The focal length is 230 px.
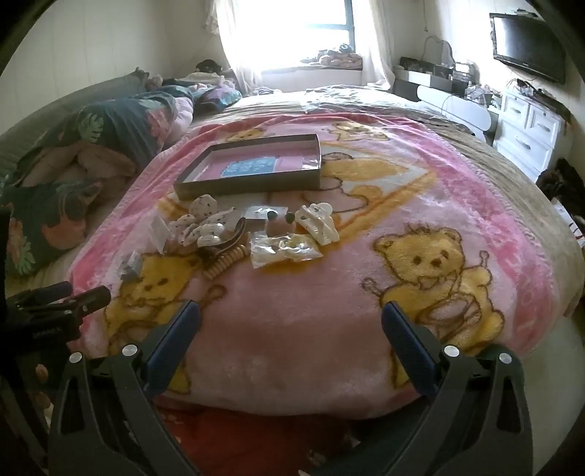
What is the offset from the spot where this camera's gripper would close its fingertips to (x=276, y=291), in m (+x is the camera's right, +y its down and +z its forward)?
(-0.017, 0.019, 0.115)

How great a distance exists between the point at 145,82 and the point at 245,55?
50.73 inches

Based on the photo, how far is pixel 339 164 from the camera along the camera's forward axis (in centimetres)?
47.0

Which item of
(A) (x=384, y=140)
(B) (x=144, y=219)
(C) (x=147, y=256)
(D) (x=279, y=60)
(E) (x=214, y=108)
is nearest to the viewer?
(C) (x=147, y=256)

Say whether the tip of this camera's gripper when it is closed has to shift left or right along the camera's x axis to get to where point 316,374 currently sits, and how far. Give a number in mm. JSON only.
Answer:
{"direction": "right", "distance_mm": 24}

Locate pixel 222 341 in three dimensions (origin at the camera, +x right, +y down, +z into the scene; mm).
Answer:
(-70, 105, 210)

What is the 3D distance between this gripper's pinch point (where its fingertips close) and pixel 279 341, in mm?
102

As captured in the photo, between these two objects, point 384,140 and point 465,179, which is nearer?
point 465,179

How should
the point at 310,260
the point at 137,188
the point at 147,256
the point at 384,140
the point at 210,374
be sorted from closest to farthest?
1. the point at 210,374
2. the point at 310,260
3. the point at 147,256
4. the point at 137,188
5. the point at 384,140

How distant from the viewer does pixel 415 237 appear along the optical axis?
0.282 metres

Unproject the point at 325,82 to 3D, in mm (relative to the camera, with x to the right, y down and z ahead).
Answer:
(455, -2030, 2344)

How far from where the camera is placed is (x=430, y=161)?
456 millimetres

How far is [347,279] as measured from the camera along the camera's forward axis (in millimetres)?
246

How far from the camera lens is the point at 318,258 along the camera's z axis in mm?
272

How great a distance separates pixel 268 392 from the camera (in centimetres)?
18.6

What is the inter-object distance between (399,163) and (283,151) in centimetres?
29.1

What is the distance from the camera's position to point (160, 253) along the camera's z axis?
300 millimetres

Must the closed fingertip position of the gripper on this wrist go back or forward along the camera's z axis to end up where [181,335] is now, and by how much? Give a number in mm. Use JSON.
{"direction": "back", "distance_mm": 42}

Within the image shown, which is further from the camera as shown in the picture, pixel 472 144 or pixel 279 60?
pixel 279 60

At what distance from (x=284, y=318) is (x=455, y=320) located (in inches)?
7.68

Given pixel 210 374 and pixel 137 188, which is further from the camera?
pixel 137 188

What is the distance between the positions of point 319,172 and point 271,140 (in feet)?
0.824

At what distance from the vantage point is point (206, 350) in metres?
0.207

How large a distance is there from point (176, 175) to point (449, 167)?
0.709 m

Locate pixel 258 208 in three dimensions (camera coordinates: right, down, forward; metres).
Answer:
(-0.050, -0.050, 0.351)

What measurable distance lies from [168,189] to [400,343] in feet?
1.853

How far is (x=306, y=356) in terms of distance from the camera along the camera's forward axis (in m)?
0.199
